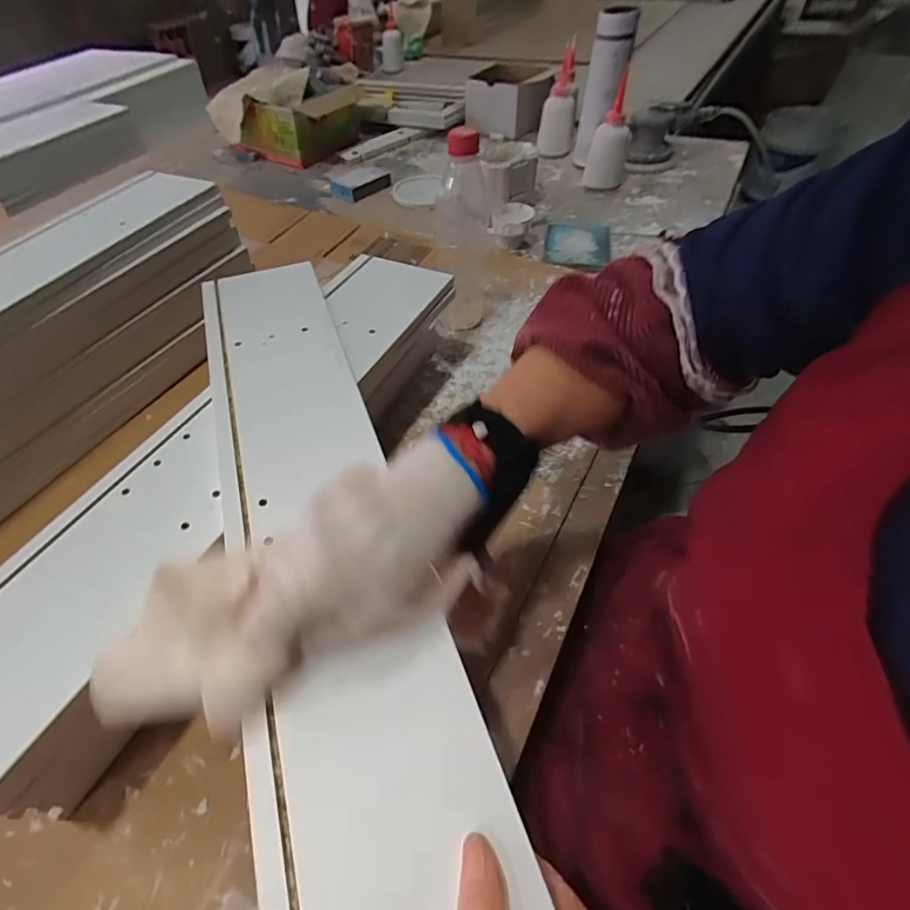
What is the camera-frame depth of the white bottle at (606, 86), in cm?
88.5
